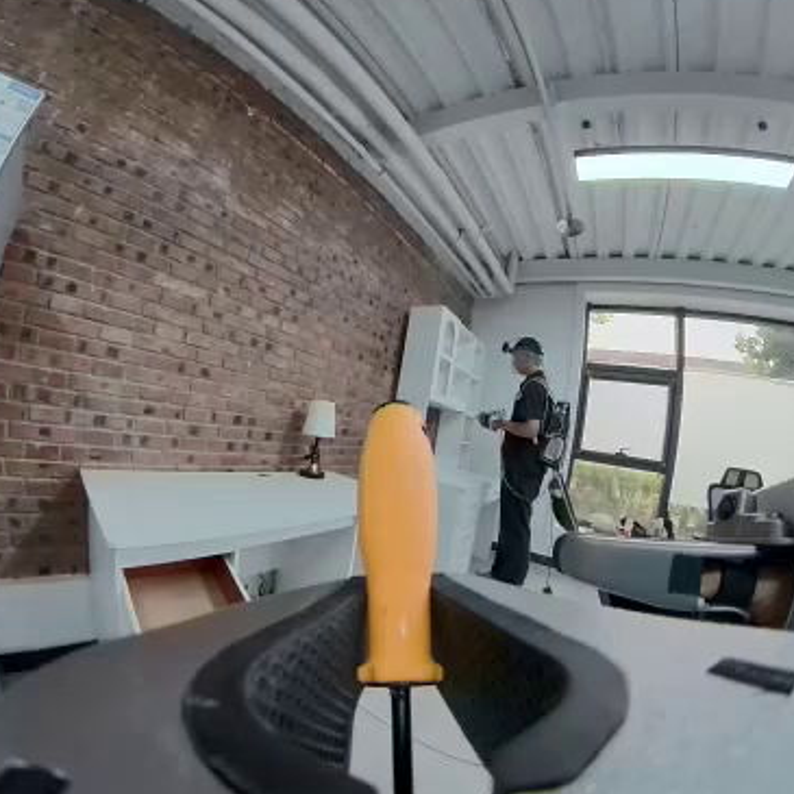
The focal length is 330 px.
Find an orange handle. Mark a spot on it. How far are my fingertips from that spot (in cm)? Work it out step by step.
Where the fingertips would meet: at (415, 564), depth ≈ 11.0 cm
Orange handle: at (394, 473), depth ≈ 10.5 cm
Forward = object depth − fingertip depth = 10.5 − 11.0 = -0.5 cm
Right of the fingertips ≈ -0.7 cm
Down from the fingertips ≈ -3.4 cm
Distance = √(forward² + right² + down²) = √((-0.5)² + (-0.7)² + (-3.4)²) = 3.5 cm
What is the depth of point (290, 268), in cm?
152.1
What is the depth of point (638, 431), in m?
2.769
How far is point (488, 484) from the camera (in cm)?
238.1
